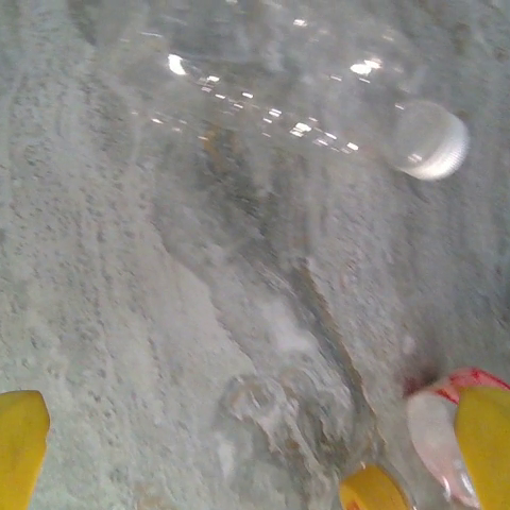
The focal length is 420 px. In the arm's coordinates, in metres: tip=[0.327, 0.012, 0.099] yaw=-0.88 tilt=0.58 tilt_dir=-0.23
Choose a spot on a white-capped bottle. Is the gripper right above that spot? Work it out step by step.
White-capped bottle: pixel (270, 74)
Where the gripper would land: (153, 323)
Gap right in the picture ≈ 0.051 m
Gap up in the picture ≈ 0.101 m
Picture right, in the arm's axes = (cos(yaw), sin(yaw)) = (cos(-0.88), sin(-0.88)) = (0.637, -0.771)
Picture up, in the arm's axes = (-sin(yaw), cos(yaw)) = (0.771, 0.637)
Move = gap right * picture right + gap up * picture up = 0.051 * (0.637, -0.771) + 0.101 * (0.771, 0.637) = (0.110, 0.025) m
New position = tip + move = (0.327, 0.012) + (0.110, 0.025) = (0.437, 0.037) m
Length of the move = sqrt(0.110^2 + 0.025^2) = 0.113 m
Lined up (within 0.02 m)? 0.113 >= 0.02, so no
